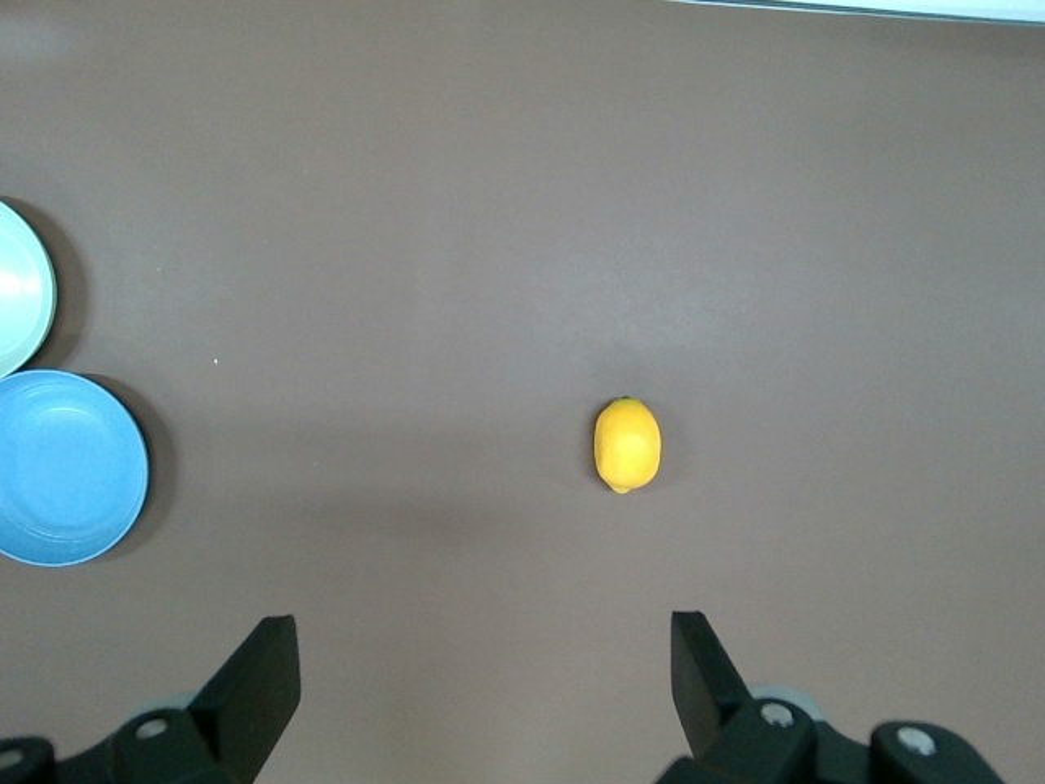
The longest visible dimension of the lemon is 8.6cm.
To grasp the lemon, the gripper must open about 6.0cm.
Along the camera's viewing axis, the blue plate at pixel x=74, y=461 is 64.0cm out.
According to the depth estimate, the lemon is 57.8cm from the camera.
